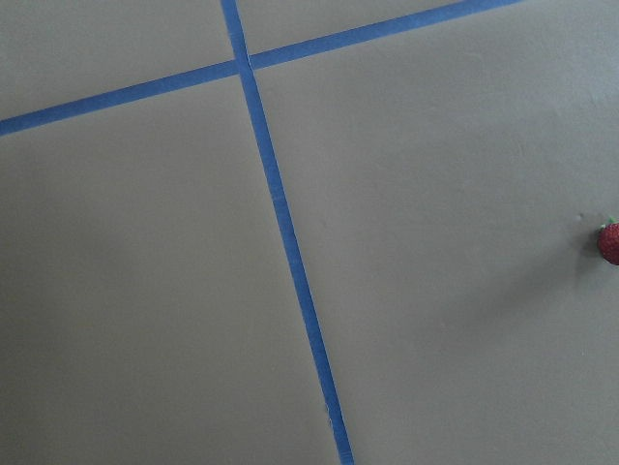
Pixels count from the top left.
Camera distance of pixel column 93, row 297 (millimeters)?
321 millimeters
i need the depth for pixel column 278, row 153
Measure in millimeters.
314 millimeters
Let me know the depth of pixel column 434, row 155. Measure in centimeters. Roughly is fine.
32 centimeters
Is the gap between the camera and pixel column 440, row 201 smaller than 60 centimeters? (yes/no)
yes
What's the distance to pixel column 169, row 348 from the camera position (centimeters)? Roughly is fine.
33 centimeters
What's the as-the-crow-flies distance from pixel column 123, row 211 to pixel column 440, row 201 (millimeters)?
223 millimeters
